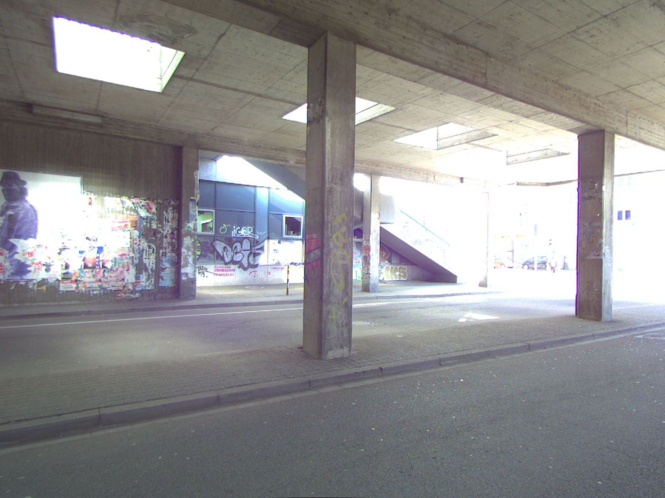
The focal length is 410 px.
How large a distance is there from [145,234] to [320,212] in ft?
27.6

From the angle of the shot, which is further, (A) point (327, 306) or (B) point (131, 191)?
(B) point (131, 191)

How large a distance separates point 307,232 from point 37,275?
29.0 ft

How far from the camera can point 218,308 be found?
10693 mm

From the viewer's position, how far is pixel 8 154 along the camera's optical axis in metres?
10.00

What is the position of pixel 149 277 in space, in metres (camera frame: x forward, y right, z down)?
(11.81, -5.35, 0.80)

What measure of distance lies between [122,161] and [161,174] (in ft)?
3.56

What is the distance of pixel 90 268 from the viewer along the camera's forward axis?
432 inches

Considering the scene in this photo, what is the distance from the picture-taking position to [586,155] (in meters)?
9.33

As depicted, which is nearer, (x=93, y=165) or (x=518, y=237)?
(x=93, y=165)

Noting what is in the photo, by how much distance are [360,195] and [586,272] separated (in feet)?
29.1

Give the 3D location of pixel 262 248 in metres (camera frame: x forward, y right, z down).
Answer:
(17.42, -2.99, -0.03)

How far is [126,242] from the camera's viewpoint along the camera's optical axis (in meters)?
11.5

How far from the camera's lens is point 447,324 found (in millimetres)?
7785

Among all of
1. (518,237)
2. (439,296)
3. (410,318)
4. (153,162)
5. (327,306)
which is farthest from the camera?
(518,237)

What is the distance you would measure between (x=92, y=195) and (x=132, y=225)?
4.11 ft

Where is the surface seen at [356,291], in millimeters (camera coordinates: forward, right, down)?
(14824, 863, 1492)

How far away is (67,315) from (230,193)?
8588mm

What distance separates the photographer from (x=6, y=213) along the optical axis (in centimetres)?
1000

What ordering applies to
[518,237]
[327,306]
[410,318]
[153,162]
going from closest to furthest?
[327,306] → [410,318] → [153,162] → [518,237]

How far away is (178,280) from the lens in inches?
477

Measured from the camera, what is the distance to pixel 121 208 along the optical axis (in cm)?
1140

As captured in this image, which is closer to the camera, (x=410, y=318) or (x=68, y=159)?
(x=410, y=318)
